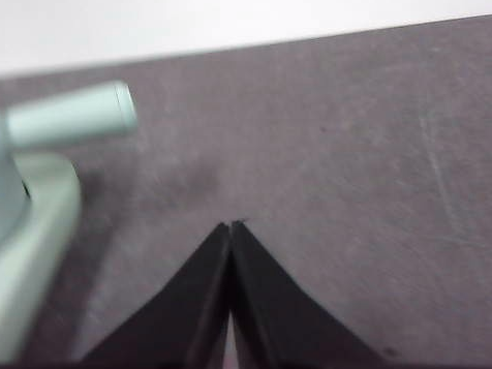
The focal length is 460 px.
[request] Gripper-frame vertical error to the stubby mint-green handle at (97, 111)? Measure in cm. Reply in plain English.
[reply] The up/down move of the end effector in its own frame that lines it up with the stubby mint-green handle at (97, 111) is 2.4 cm down.
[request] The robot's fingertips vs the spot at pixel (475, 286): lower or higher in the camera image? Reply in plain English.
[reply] The robot's fingertips are higher in the camera image.
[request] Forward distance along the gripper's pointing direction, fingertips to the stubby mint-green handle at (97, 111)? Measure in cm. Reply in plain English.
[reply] For the fingertips to be even with the stubby mint-green handle at (97, 111), the arm must advance 17.0 cm.
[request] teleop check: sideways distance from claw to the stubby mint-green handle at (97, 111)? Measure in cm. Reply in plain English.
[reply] The lateral offset of the stubby mint-green handle at (97, 111) from the gripper fingertips is 8.2 cm to the left.
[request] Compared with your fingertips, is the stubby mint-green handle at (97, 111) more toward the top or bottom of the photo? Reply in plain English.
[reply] The stubby mint-green handle at (97, 111) is nearer the top of the photo than the fingertips.
